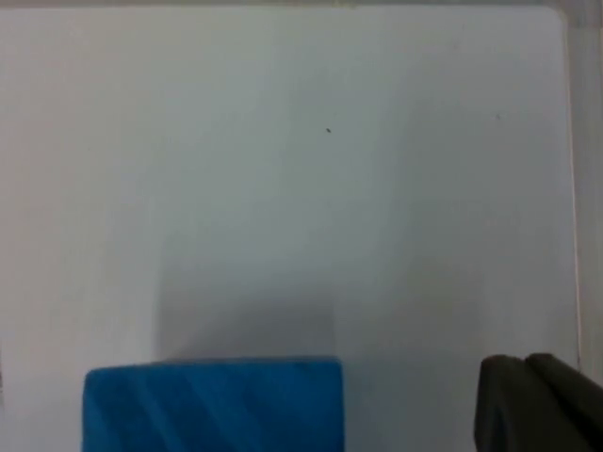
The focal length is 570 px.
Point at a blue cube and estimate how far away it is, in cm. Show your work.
Position in the image: (212, 403)
Endpoints: (82, 404), (343, 404)
Size in pixels = 343 - 82 = 261 px
Actual size ≈ 5.0 cm
Depth = focal length × actual size / size in pixels = 570 × 5.0 / 261 = 10.9 cm
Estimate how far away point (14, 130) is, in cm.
17.8
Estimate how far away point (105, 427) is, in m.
0.109
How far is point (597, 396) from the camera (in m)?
0.098
